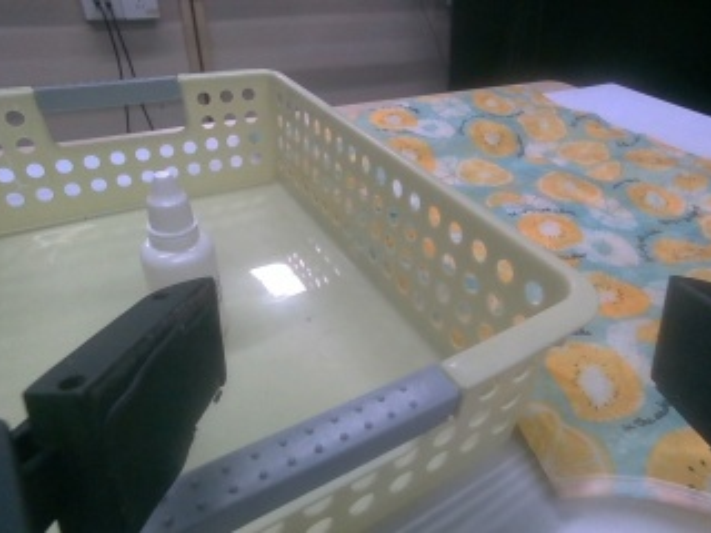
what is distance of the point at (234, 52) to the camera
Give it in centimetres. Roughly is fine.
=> Depth: 146cm.
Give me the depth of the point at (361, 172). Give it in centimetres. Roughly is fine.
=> 26cm.
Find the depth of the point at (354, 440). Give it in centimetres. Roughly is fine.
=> 10cm, roughly.
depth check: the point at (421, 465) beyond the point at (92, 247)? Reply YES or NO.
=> NO
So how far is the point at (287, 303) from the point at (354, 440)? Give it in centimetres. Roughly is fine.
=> Estimated: 17cm.
